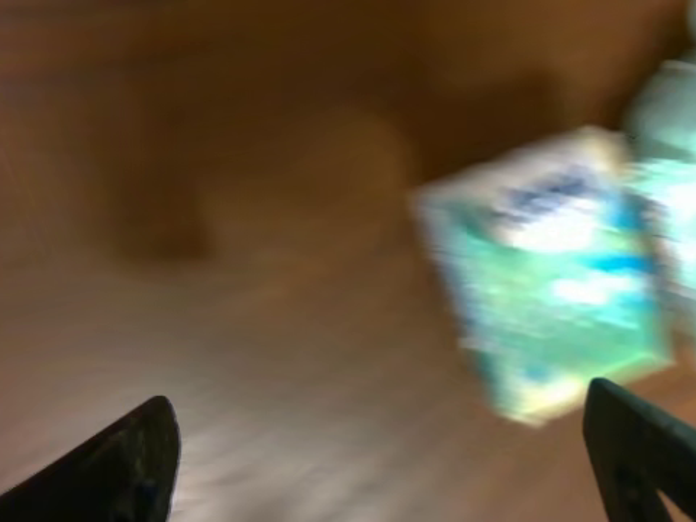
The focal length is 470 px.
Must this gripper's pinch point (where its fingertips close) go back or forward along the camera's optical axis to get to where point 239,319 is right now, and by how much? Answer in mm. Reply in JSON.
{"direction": "forward", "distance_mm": 47}

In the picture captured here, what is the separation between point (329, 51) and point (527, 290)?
8.8 centimetres

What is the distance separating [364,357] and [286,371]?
25mm

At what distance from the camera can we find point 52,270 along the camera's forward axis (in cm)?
12.9

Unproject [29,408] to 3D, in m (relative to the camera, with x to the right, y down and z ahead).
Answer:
(-0.089, 0.041, 0.135)

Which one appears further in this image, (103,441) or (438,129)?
(438,129)

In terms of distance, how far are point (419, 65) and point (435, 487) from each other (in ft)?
0.472

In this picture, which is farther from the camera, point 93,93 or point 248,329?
point 248,329

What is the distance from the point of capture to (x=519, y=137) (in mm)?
150

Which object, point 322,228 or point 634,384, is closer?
point 322,228

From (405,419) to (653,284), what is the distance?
107 millimetres

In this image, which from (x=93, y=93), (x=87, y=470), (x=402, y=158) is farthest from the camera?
(x=402, y=158)

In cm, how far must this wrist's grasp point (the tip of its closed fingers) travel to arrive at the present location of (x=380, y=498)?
8.5

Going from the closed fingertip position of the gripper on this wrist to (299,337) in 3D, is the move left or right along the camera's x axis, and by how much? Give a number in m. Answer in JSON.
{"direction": "left", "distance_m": 0.019}

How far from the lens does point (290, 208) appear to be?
0.139m

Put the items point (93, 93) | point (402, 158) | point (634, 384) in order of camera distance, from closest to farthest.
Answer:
point (93, 93)
point (402, 158)
point (634, 384)

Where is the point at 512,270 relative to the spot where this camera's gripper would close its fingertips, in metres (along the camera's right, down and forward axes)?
(0.041, -0.032, 0.033)

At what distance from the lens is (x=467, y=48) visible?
14.1 centimetres

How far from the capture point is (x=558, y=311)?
0.427 ft

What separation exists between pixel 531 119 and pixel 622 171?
0.036m

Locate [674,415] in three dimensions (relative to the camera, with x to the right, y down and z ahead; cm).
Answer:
(13.5, 6.4, 18.7)

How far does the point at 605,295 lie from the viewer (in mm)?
132

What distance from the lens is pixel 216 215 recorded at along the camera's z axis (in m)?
0.135

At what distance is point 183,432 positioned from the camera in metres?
0.145

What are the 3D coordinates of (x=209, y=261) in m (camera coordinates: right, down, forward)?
(-0.040, 0.000, 0.137)

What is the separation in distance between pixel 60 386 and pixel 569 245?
0.484 feet

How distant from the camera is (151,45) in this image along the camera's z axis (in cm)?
12.4
